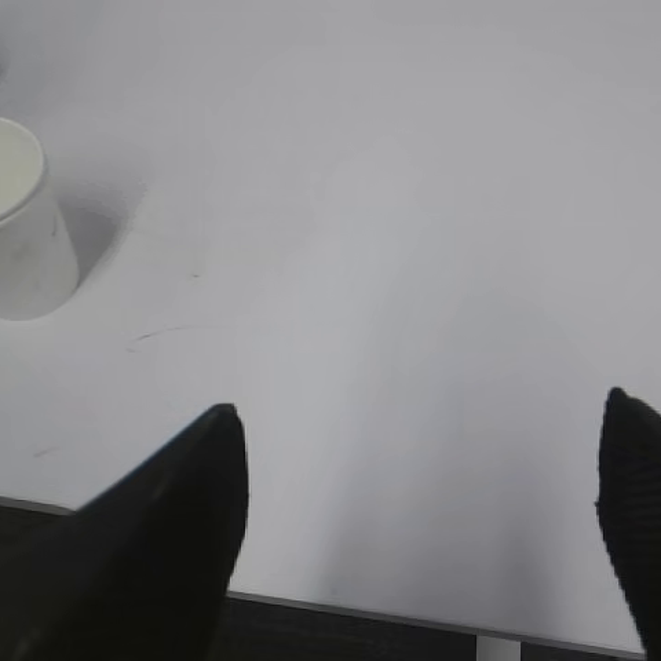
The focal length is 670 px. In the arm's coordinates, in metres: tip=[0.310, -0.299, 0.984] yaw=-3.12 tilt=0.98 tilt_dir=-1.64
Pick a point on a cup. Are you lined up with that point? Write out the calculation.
Cup: pixel (32, 258)
Spot straight below the gripper: (352, 616)
Offset right in the image ≈ -0.164 m
Offset up in the image ≈ 0.158 m
Image right, in the arm's axes = (cos(yaw), sin(yaw)) = (cos(-3.12), sin(-3.12)) = (-1.000, -0.022)
Image up, in the arm's axes = (-sin(yaw), cos(yaw)) = (0.022, -1.000)
Move = offset right × image right + offset up × image up = -0.164 × (-1.000, -0.022) + 0.158 × (0.022, -1.000) = (0.167, -0.154) m
Target = tip + move = (0.310, -0.299) + (0.167, -0.154) = (0.477, -0.453) m
Distance to move = √(0.167² + (-0.154)²) = 0.227 m
Lined up (within 0.02 m)? 0.227 ≥ 0.02, so no
